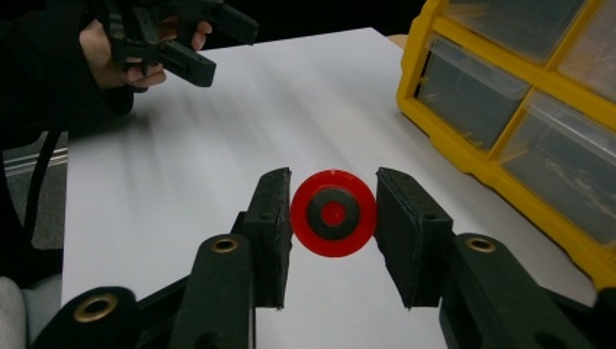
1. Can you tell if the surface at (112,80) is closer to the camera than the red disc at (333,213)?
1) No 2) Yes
1
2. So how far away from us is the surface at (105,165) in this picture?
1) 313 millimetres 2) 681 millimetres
1
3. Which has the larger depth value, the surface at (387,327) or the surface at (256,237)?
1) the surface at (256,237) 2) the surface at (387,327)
2
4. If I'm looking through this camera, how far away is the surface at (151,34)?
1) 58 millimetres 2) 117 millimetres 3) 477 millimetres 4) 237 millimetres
4
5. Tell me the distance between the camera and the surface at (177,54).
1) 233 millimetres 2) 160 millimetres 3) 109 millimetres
1
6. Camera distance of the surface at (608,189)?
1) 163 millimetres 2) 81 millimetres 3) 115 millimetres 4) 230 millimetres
4
